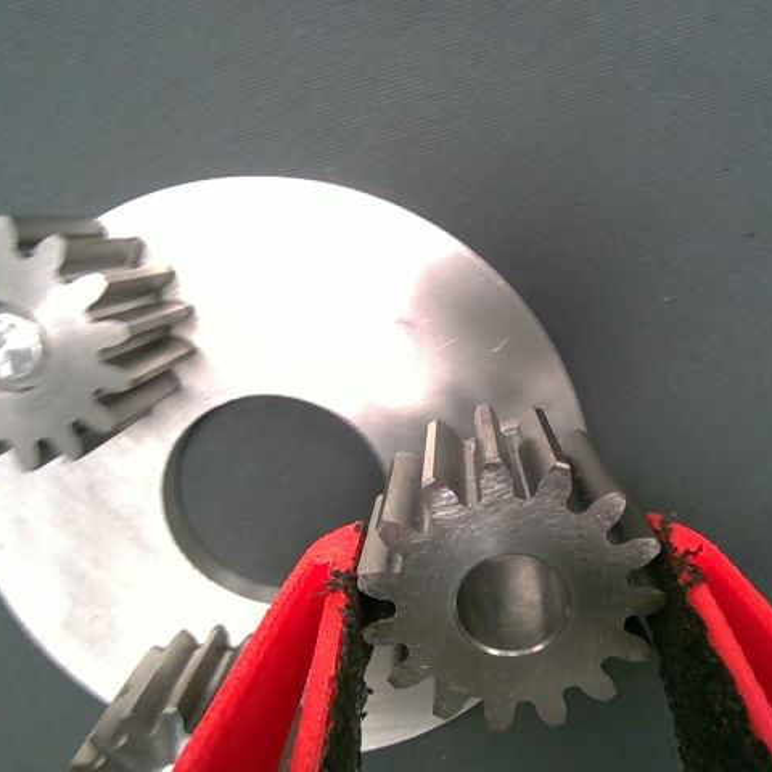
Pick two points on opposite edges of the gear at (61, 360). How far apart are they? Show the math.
Real size ≈ 4.0 cm
Endpoints: (61, 219), (61, 454)
Size in the image = 454 - 219 = 235 px
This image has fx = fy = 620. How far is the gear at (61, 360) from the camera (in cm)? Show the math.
Depth = focal length * real size / size in the image = 620 * 4.0 / 235 = 10.6 cm
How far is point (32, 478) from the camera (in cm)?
13.2
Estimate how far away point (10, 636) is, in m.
0.15
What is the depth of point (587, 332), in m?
0.13
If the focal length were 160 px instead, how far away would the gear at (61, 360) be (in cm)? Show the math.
Depth = focal length * real size / size in the image = 160 * 4.0 / 235 = 2.7 cm
